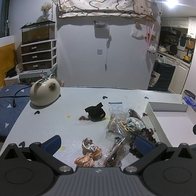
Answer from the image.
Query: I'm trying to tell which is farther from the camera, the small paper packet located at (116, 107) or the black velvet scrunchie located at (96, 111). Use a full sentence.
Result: Of the small paper packet located at (116, 107) and the black velvet scrunchie located at (96, 111), the one farther from the camera is the small paper packet.
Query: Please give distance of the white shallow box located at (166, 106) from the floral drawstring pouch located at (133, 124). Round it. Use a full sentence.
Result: The actual distance between the white shallow box located at (166, 106) and the floral drawstring pouch located at (133, 124) is close to 30 cm.
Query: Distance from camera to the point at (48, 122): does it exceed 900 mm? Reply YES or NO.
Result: NO
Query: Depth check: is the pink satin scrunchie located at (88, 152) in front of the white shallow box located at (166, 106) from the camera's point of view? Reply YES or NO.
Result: YES
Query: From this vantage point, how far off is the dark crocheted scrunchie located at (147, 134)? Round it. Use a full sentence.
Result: The depth of the dark crocheted scrunchie located at (147, 134) is 32 cm.
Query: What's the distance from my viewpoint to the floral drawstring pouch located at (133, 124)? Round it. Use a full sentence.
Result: Measured from the camera, the floral drawstring pouch located at (133, 124) is 35 cm away.
